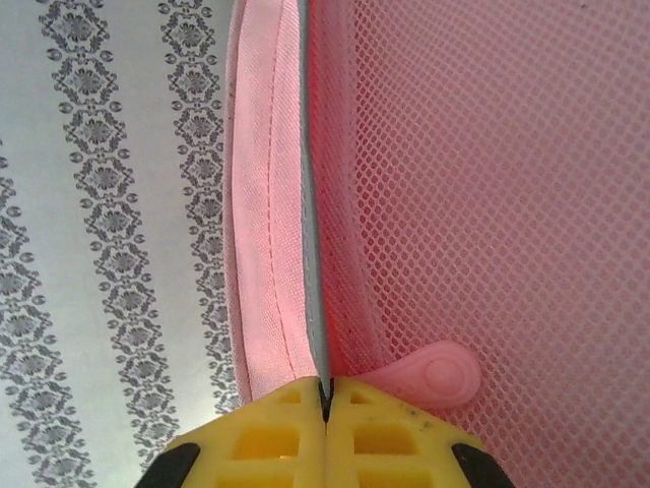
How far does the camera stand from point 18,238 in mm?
500

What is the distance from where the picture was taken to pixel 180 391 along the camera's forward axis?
0.662m

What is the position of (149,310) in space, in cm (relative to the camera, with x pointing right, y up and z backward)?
(-26.6, -9.4, -60.4)

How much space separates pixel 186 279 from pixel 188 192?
13.4 cm

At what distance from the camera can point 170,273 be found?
60.7 centimetres

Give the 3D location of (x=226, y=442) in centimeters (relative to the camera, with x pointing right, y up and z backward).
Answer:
(-1.6, -3.2, -6.6)

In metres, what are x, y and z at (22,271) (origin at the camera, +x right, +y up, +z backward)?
(-0.390, -0.030, -0.510)

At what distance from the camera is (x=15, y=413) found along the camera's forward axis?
0.529 meters

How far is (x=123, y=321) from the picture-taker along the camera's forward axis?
588mm

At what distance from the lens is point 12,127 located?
18.54 inches

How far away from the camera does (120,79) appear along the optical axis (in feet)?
1.686

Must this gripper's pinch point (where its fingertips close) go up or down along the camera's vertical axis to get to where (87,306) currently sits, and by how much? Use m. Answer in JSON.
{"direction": "down", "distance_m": 0.047}

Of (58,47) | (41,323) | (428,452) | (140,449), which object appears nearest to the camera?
(428,452)

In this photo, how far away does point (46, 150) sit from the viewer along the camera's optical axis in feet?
1.617

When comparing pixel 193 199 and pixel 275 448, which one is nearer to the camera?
pixel 275 448

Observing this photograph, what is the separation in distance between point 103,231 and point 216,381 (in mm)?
317

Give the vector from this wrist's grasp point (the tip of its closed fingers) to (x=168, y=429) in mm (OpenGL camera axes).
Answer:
(-265, -269, -573)

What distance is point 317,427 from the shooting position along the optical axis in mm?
68

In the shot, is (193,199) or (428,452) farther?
(193,199)

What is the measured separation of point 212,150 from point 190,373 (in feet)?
1.197

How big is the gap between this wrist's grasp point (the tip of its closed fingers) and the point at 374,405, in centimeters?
2.0

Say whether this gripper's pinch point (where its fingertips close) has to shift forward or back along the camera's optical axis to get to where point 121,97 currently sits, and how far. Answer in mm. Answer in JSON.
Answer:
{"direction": "forward", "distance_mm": 426}

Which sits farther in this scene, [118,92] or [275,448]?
[118,92]

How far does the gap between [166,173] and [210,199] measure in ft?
0.245

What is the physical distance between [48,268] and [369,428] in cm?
58.8

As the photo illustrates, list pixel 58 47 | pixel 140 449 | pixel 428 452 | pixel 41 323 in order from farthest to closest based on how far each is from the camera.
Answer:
pixel 140 449
pixel 41 323
pixel 58 47
pixel 428 452

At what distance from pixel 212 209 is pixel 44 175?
218 millimetres
